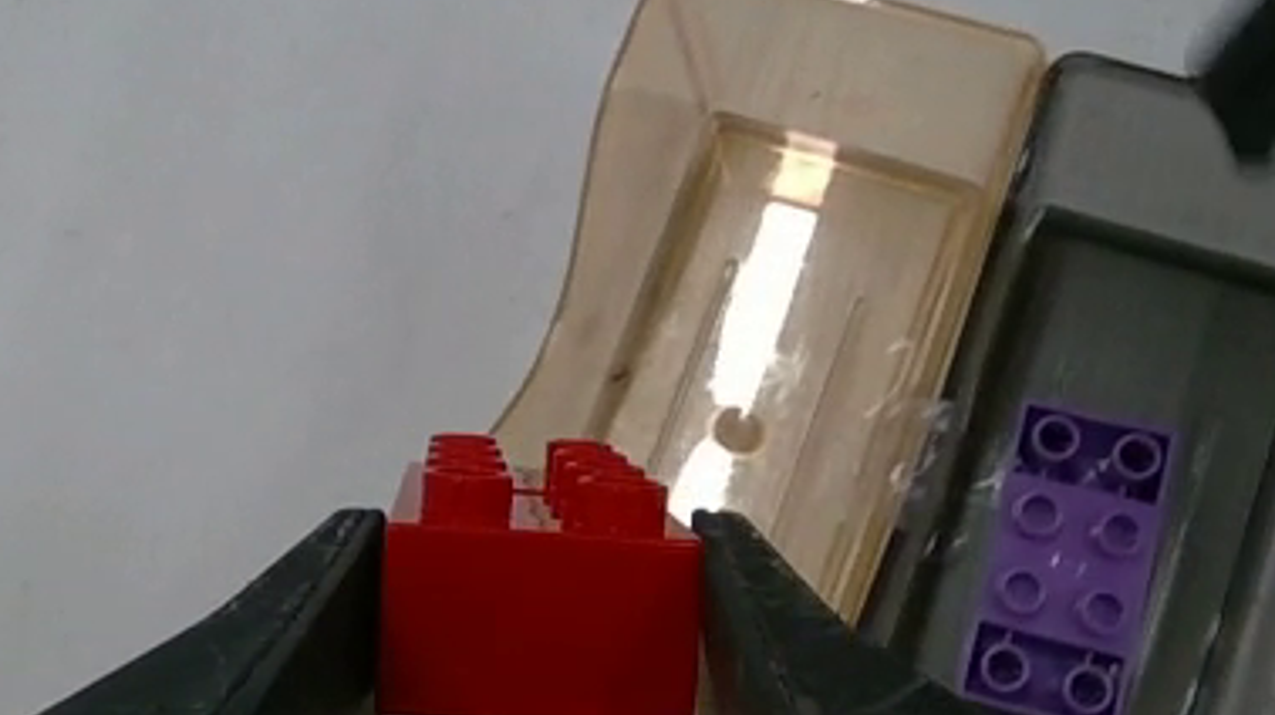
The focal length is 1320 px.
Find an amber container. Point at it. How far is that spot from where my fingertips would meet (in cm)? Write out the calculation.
Where the fingertips would meet: pixel (534, 540), depth: about 14.9 cm
Amber container: pixel (797, 328), depth: about 30.7 cm
Forward = object depth - fingertip depth = 30.7 - 14.9 = 15.8 cm
Right of the fingertips: about 5.5 cm
Down from the fingertips: about -3.2 cm
Total distance = sqrt(forward^2 + right^2 + down^2) = sqrt(15.8^2 + 5.5^2 + (-3.2)^2) = 17.0 cm
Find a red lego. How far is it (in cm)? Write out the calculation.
Position in the image: (537, 612)
Opposite edges: (382, 573), (699, 589)
Apparent size = sqrt((699 - 382)^2 + (589 - 573)^2) = 317 px
Actual size: about 2.9 cm
Distance = focal length * actual size / apparent size = 1320 * 2.9 / 317 = 12.1 cm
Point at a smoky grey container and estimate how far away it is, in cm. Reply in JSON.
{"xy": [1219, 416], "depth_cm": 28.4}
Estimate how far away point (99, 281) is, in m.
0.347
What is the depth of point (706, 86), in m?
0.311
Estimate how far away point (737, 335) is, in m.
0.309
